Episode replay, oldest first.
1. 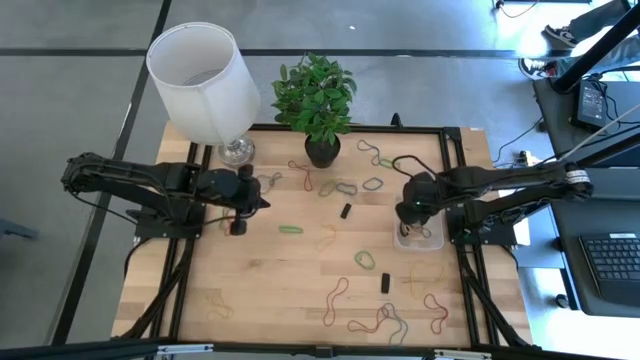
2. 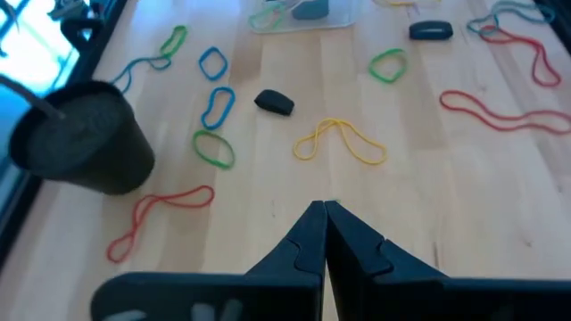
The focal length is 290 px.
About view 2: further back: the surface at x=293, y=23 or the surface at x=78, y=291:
surface at x=293, y=23
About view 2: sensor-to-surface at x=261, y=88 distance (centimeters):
42
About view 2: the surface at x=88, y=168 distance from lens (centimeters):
28
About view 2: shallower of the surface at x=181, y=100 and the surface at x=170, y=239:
surface at x=170, y=239
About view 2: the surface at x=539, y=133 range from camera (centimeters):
33
